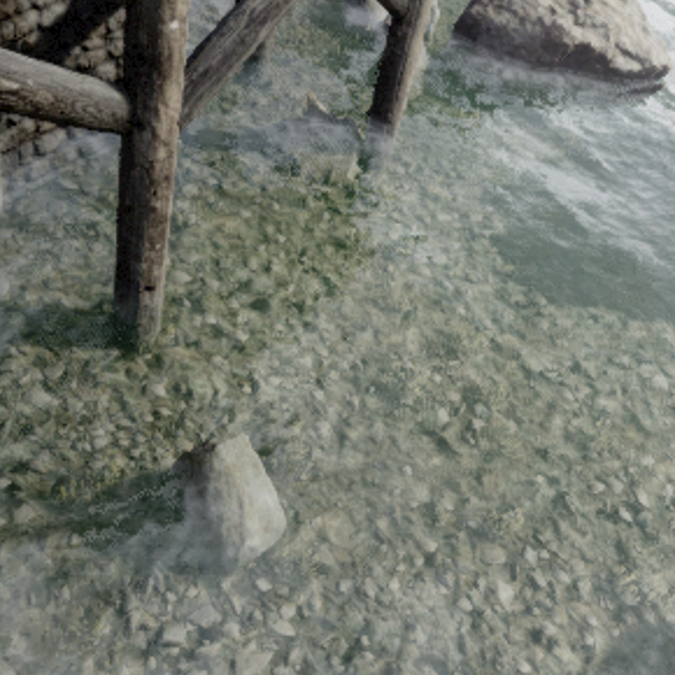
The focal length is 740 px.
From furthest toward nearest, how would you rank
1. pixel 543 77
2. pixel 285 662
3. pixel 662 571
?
pixel 543 77
pixel 662 571
pixel 285 662

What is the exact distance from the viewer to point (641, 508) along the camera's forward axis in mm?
7242

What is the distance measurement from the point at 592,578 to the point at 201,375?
13.0 ft

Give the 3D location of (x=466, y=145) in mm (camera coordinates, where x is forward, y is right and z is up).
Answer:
(11477, 1990, 2957)

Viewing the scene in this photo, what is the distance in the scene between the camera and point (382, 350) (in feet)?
25.9

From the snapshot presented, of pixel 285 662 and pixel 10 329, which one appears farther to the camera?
pixel 10 329

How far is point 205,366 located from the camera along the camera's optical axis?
23.1ft

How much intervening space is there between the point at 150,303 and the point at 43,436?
4.81ft

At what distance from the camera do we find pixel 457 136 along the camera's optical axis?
1158 cm

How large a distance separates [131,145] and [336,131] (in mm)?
4809

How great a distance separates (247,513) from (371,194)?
5321 mm

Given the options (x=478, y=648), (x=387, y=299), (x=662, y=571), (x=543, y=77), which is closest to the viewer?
(x=478, y=648)

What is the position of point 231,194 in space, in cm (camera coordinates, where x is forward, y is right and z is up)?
(892, -127, 171)

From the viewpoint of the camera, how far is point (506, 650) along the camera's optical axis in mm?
5890

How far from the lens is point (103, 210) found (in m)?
8.05

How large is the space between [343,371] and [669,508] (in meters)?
3.52

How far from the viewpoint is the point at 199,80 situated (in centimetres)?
572

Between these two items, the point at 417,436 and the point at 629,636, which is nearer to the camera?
the point at 629,636

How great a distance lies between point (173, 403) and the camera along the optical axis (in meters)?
6.64

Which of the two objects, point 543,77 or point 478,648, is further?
point 543,77

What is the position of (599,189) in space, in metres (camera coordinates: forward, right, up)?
(11.71, 4.12, 2.32)

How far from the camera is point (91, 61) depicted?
782cm

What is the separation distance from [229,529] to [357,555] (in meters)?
1.19
